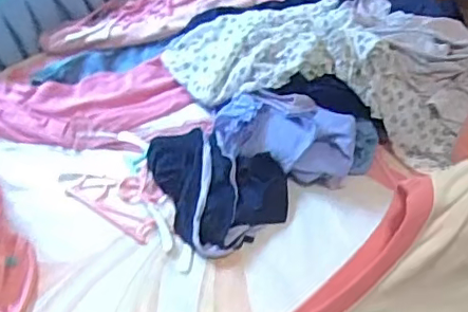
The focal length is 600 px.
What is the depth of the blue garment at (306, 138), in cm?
117.7
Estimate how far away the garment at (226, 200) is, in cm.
115.5
